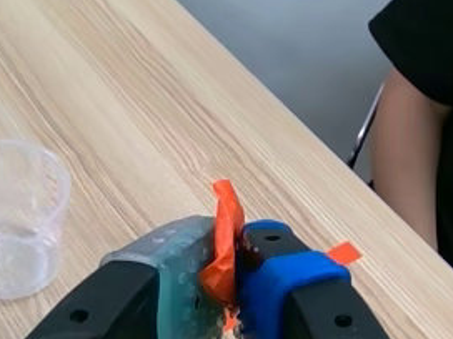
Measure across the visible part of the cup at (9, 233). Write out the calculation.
Physical span ≈ 11.5 cm
Opposite edges: (1, 141), (15, 298)
Span in the image = √((15 - 1)² + (298 - 141)²) = 158 px
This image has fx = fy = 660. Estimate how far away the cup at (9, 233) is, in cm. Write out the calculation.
Distance from the camera = focal length × physical span / span in the image = 660 × 11.5 / 158 = 48.0 cm
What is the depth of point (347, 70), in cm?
102.6
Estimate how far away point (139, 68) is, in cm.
67.1
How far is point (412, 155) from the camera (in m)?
0.76
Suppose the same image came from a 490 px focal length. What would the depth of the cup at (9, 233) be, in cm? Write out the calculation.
Distance from the camera = focal length × physical span / span in the image = 490 × 11.5 / 158 = 35.7 cm
